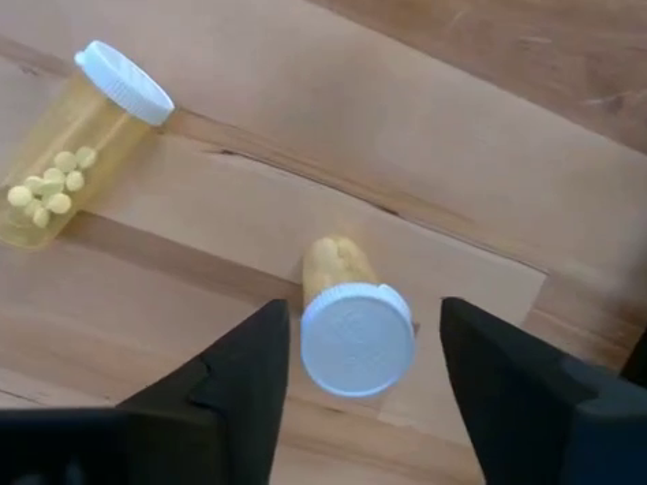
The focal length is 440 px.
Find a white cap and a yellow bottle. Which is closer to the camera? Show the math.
White cap: at (111, 70), depth ~ 11.6 cm
Yellow bottle: at (53, 165), depth ~ 14.3 cm
Compare the depths: 11.6 < 14.3
Closer to the camera: white cap
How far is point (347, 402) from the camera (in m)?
0.179
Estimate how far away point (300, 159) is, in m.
0.151
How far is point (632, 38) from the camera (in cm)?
15.0
